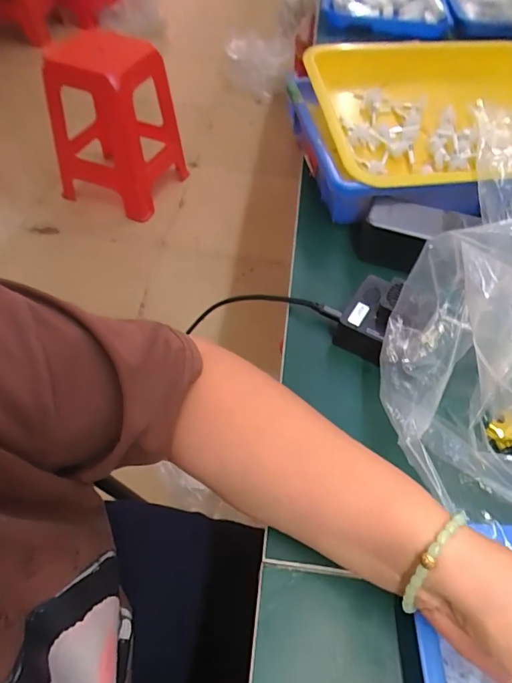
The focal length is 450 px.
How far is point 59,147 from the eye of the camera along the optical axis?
61.27 inches

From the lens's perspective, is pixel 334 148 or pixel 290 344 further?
pixel 334 148

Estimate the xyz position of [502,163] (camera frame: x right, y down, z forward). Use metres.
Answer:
(0.248, -0.179, 0.448)

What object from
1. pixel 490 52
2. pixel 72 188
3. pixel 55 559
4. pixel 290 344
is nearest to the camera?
pixel 55 559

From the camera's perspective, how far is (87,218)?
5.436 feet

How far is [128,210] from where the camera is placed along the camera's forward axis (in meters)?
1.571

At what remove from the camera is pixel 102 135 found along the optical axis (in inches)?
58.56

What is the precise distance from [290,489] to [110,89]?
1360mm

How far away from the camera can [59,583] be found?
258mm

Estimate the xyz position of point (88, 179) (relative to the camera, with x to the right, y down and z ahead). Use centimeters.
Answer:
(-59.4, -57.5, 158.1)

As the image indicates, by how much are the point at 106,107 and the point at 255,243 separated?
0.687 metres

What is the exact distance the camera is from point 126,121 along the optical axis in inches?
53.50

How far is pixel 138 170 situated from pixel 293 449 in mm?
1477

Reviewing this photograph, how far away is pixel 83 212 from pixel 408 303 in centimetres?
156.9

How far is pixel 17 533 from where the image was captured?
227mm

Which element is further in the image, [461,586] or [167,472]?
[167,472]

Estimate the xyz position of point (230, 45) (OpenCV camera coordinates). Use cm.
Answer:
(-12.3, -142.2, 213.8)

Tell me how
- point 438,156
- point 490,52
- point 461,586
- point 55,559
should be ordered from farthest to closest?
1. point 490,52
2. point 438,156
3. point 55,559
4. point 461,586

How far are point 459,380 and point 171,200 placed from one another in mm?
1592

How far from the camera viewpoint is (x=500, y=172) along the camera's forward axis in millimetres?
442

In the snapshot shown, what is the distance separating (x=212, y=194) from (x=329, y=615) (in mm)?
1638

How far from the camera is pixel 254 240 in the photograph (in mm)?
1767
